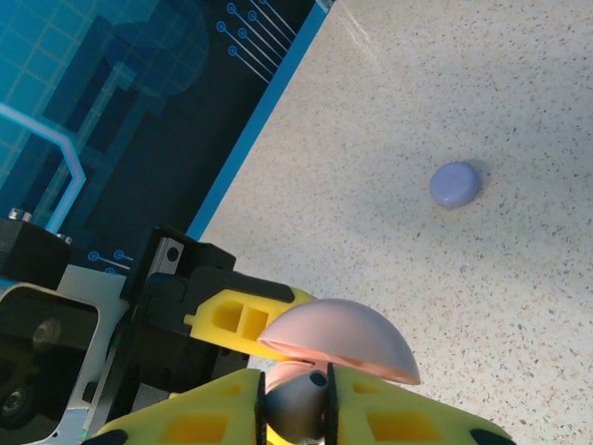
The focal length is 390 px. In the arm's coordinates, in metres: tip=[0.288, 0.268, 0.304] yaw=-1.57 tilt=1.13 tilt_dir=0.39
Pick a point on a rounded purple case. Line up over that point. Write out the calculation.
Rounded purple case: at (456, 185)
Spot straight below the gripper: (295, 388)
Offset right in the picture ≈ -0.007 m (measured parallel to the ground, though from here the point appears right of the landing spot)
Offset up in the picture ≈ 0.233 m
Picture right, in the arm's axes = (cos(yaw), sin(yaw)) = (cos(-1.57), sin(-1.57)) = (0.001, -1.000)
Picture up, in the arm's axes = (-sin(yaw), cos(yaw)) = (1.000, 0.001)
Move = offset right * picture right + offset up * picture up = -0.007 * (0.001, -1.000) + 0.233 * (1.000, 0.001) = (0.233, 0.007) m
New position = tip + move = (0.288, 0.268) + (0.233, 0.007) = (0.521, 0.275) m
Length of the move = sqrt(0.233^2 + 0.007^2) = 0.233 m
Lined up before the move (within 0.02 m)? 0.233 >= 0.02, so no
